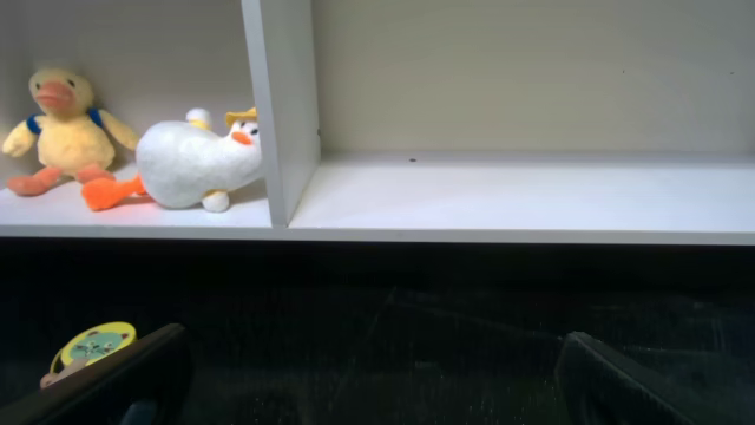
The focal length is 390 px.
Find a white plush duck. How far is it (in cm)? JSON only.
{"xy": [195, 164], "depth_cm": 32.8}
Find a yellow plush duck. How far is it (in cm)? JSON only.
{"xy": [77, 151], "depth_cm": 39.3}
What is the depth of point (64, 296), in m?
0.38
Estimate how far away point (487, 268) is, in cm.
39.6
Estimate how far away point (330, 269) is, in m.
0.40
